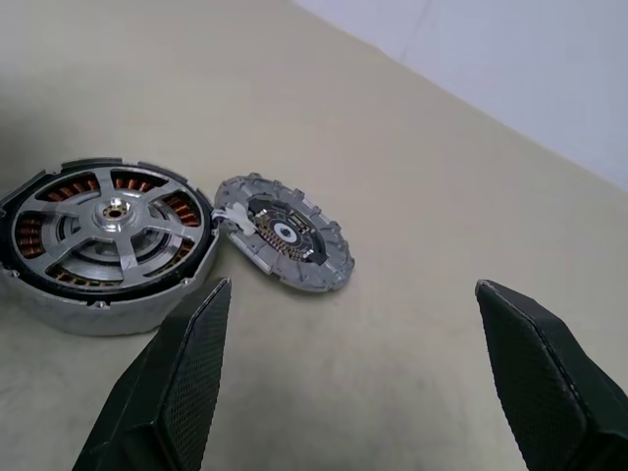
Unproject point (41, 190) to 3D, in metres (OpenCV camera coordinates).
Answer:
(-0.120, -0.020, 0.170)

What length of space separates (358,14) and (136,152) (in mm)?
456

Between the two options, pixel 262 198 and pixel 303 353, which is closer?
pixel 303 353

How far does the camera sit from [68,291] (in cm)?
14.3

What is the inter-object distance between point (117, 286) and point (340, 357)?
0.101m

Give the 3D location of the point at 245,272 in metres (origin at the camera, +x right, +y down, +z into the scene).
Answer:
(-0.033, 0.019, 0.199)

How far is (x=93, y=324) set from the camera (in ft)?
0.488

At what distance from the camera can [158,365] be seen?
68 millimetres

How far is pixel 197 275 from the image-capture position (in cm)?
16.8

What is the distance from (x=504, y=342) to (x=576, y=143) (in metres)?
0.526

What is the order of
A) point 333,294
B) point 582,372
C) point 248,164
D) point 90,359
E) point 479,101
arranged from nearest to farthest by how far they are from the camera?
point 582,372 < point 90,359 < point 333,294 < point 248,164 < point 479,101

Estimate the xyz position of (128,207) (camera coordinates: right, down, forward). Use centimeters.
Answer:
(-8.3, -1.3, 17.4)

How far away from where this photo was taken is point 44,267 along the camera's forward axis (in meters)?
0.146

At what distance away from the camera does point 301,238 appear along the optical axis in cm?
22.3

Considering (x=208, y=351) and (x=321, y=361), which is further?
(x=321, y=361)

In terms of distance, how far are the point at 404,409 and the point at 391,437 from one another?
1.4 cm

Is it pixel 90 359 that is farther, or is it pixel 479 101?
pixel 479 101

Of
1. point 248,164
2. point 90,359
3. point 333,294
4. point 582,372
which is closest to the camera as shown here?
point 582,372

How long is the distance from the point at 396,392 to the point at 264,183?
13.8cm

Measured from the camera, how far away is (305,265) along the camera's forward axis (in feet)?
0.670

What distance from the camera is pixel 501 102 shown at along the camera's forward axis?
513mm

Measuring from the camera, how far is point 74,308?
0.142 meters

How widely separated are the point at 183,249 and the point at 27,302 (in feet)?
0.205
